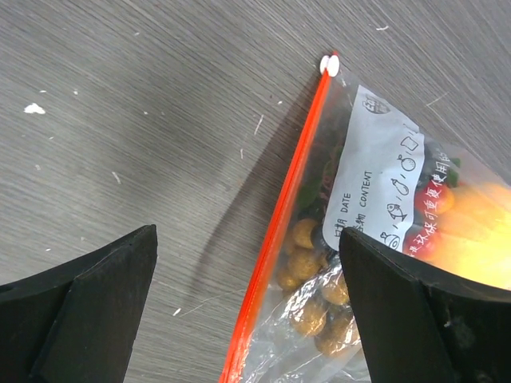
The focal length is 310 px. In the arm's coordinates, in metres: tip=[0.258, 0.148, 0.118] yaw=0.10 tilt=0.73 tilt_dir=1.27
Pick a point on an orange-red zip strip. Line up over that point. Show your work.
Orange-red zip strip: at (240, 342)
Going straight down, the gripper lands at: (203, 190)
Error right in the image ≈ 0.008 m
Error up in the image ≈ -0.088 m
Image right, in the arm's axes = (cos(yaw), sin(yaw)) = (cos(0.10), sin(0.10)) = (0.995, 0.100)
Image up, in the arm's axes = (-sin(yaw), cos(yaw)) = (-0.100, 0.995)
Move = error right × image right + error up × image up = 0.008 × (0.995, 0.100) + (-0.088) × (-0.100, 0.995) = (0.017, -0.087) m
Target = tip + move = (0.258, 0.148) + (0.017, -0.087) = (0.275, 0.061) m
Distance to move = √(0.017² + (-0.087)²) = 0.089 m
Lined up to begin with (within 0.02 m)? 0.089 ≥ 0.02, so no
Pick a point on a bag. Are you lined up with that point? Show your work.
Bag: at (368, 173)
Going straight down, the gripper lands at: (203, 190)
Error right in the image ≈ 0.092 m
Error up in the image ≈ 0.020 m
Image right, in the arm's axes = (cos(yaw), sin(yaw)) = (cos(0.10), sin(0.10)) = (0.995, 0.100)
Image up, in the arm's axes = (-sin(yaw), cos(yaw)) = (-0.100, 0.995)
Move = error right × image right + error up × image up = 0.092 × (0.995, 0.100) + 0.020 × (-0.100, 0.995) = (0.090, 0.029) m
Target = tip + move = (0.258, 0.148) + (0.090, 0.029) = (0.348, 0.177) m
Distance to move = √(0.090² + 0.029²) = 0.095 m
Lined up (within 0.02 m)? 0.095 ≥ 0.02, so no
